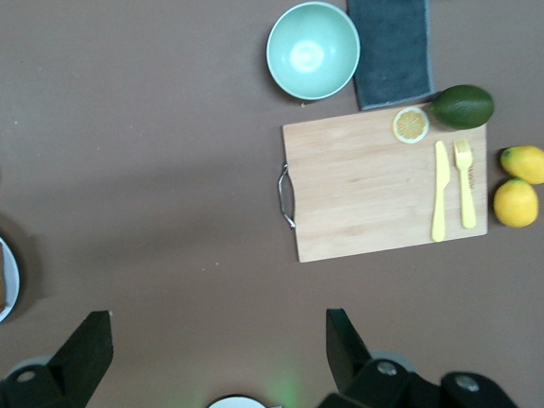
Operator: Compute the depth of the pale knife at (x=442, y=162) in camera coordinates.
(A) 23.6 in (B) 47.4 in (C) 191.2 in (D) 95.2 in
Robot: (A)
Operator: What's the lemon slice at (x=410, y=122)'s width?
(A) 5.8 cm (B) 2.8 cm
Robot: (A)
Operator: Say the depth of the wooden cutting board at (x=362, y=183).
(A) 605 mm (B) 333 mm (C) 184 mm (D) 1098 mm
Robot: (A)
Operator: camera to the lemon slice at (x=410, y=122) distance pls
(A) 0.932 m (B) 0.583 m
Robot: (B)
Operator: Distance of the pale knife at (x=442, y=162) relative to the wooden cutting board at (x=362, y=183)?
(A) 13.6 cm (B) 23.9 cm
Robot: (A)
